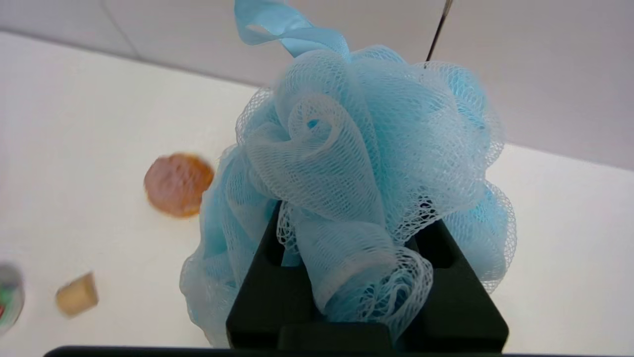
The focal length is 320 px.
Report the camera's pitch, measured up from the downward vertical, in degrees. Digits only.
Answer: 24
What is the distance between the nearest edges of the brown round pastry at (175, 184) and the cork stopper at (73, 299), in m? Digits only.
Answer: 0.11
